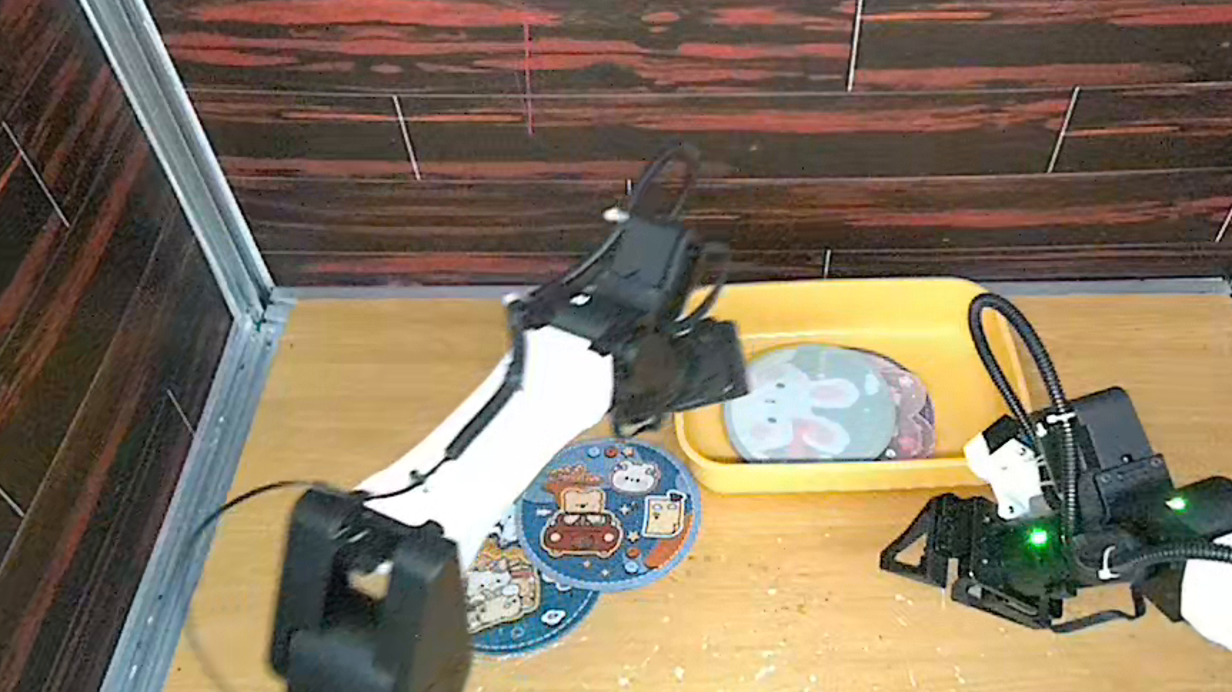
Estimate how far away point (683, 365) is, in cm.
81.7
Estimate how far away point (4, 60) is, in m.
0.838
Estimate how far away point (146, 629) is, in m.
1.001
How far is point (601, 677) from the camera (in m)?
0.926
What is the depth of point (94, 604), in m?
0.951
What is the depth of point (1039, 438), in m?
0.699
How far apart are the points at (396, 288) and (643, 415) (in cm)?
53.4
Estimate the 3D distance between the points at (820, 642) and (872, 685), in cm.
5.9
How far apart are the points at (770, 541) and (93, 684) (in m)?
0.634
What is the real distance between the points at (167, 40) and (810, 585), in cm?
80.4
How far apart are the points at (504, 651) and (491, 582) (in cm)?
7.2
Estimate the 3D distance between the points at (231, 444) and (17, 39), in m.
0.430
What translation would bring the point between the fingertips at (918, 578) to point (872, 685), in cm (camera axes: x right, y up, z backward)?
-2.3, -11.0, -8.7
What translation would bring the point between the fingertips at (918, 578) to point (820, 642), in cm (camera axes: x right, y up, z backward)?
-6.7, -7.7, -10.8
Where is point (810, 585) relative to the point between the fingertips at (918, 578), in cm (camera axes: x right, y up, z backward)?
-7.3, -3.1, -13.8
